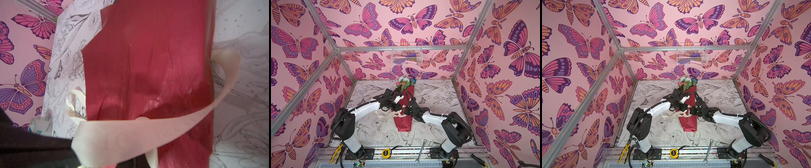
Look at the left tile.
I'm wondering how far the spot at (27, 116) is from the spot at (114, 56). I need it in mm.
around 609 mm

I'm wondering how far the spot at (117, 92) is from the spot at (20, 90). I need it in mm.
around 585 mm

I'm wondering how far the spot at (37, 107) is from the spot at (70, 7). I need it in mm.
around 508 mm

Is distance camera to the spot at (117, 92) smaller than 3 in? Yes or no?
no

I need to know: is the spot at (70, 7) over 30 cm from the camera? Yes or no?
yes

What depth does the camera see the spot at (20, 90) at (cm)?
around 45.1 cm

